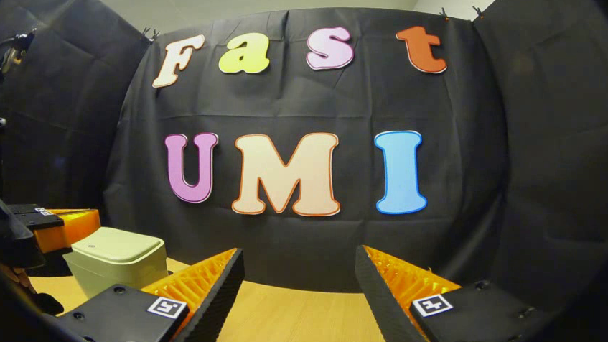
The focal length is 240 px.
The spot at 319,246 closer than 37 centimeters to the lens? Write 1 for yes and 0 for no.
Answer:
0
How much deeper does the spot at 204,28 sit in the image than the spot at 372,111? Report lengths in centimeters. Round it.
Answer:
17 centimeters
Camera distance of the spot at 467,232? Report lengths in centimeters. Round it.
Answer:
63 centimeters
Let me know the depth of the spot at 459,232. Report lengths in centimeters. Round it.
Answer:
63 centimeters
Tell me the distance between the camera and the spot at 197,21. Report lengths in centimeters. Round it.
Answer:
206 centimeters
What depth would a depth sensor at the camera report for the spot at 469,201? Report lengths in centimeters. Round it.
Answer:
62 centimeters
